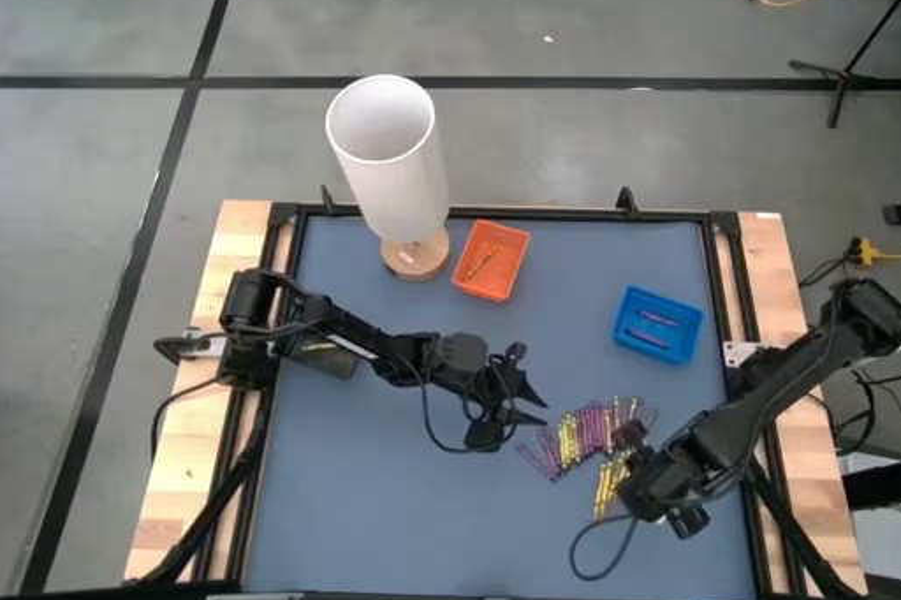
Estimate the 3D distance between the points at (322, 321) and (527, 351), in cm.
34.4
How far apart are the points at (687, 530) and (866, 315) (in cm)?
37.3
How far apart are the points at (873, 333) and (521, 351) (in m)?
0.480
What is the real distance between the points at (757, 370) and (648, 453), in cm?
22.7
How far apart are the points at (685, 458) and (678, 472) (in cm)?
2.0
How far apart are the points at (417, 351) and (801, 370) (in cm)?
52.1
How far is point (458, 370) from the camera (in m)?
0.799
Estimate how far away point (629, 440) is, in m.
0.850
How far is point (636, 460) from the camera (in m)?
0.849
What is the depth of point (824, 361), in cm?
64.8
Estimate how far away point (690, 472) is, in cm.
70.6
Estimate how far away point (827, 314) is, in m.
0.683
